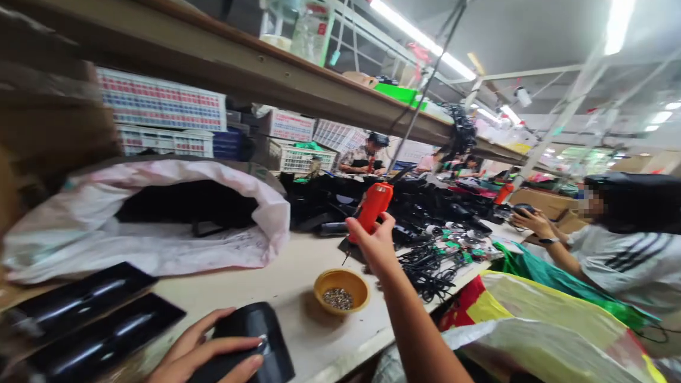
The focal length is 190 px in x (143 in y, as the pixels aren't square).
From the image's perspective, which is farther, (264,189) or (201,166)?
(264,189)

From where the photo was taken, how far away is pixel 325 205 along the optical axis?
27.07 inches

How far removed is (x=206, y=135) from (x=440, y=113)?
1612 millimetres

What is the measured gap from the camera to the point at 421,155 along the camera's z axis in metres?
3.268

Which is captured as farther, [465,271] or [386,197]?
[465,271]

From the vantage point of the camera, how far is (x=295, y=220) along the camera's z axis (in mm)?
608

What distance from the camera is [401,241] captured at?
2.091 ft

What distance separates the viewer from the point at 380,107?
0.394 metres

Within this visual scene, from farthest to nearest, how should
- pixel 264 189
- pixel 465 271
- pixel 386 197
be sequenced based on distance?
pixel 465 271 → pixel 264 189 → pixel 386 197

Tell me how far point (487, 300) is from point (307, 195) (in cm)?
67.6

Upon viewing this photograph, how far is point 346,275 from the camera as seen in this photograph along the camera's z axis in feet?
1.520

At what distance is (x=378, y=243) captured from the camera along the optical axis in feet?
0.969

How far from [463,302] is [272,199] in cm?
63.2

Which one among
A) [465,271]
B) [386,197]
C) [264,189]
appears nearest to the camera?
[386,197]

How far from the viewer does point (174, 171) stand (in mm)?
353

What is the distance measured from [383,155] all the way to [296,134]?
140.0 cm

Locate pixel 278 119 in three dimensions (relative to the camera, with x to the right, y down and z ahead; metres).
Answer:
(-0.772, -1.197, 2.343)

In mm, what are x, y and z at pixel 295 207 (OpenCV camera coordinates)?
(-158, 72, 680)

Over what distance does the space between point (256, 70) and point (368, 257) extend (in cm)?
41.0

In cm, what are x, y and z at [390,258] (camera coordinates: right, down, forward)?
(7.6, 13.3, 28.7)

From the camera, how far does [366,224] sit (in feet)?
1.200

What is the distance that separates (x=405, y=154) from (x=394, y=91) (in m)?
2.673
